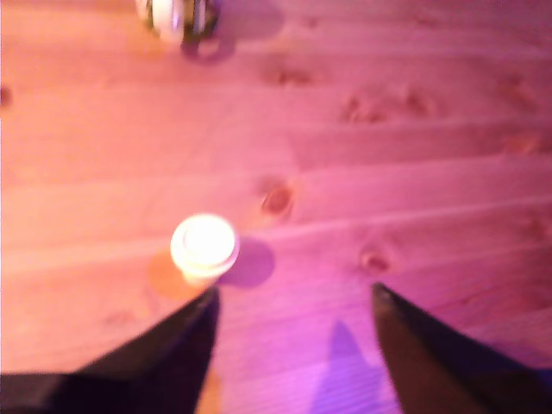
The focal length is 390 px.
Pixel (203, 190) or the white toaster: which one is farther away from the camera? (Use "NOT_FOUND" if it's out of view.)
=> NOT_FOUND
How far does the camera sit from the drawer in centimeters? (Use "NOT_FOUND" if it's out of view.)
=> NOT_FOUND
